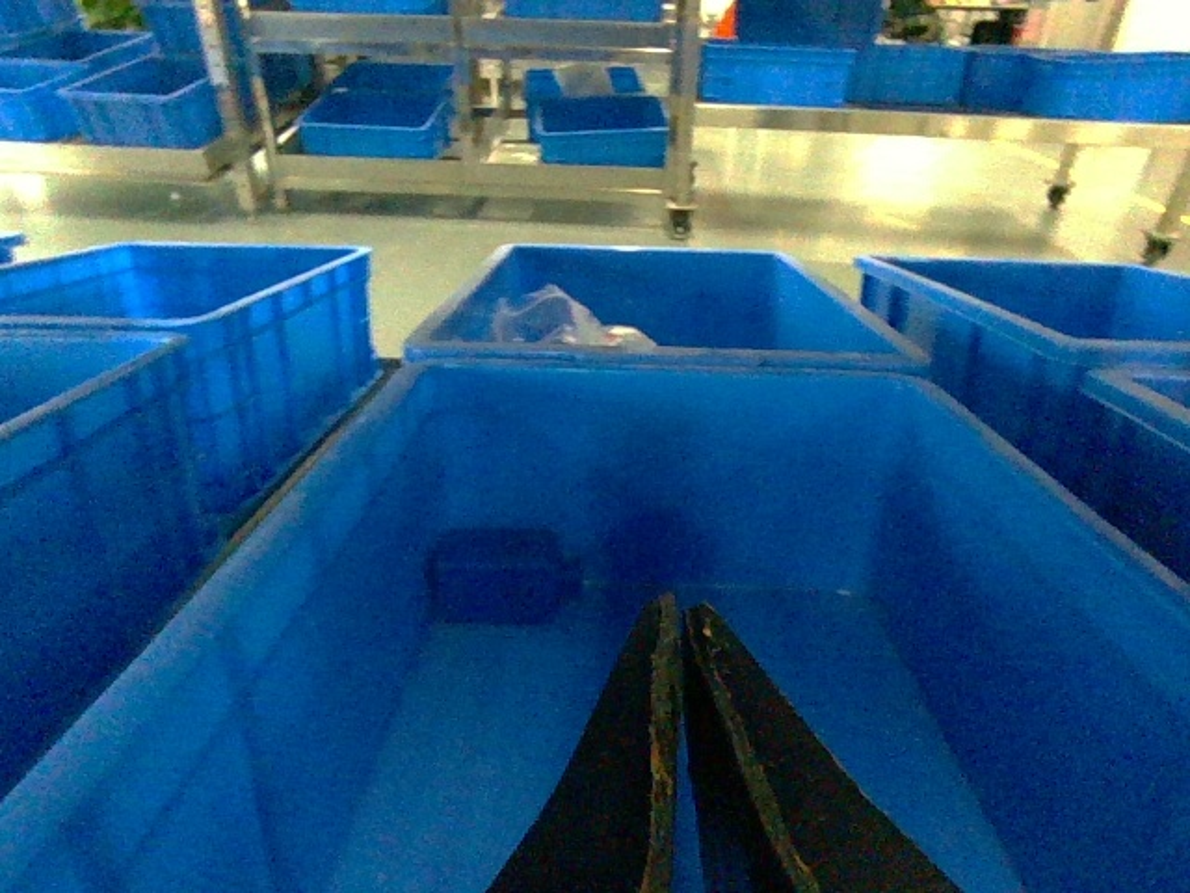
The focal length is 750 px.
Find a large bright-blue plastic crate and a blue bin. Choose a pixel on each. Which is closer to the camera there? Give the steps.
Large bright-blue plastic crate: pixel (766, 320), depth ≈ 87.5 cm
Blue bin: pixel (105, 540), depth ≈ 41.5 cm
Comparison: 41.5 < 87.5
Answer: blue bin
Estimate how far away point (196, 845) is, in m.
0.20
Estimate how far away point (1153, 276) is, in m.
0.86
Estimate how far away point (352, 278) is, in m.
0.84
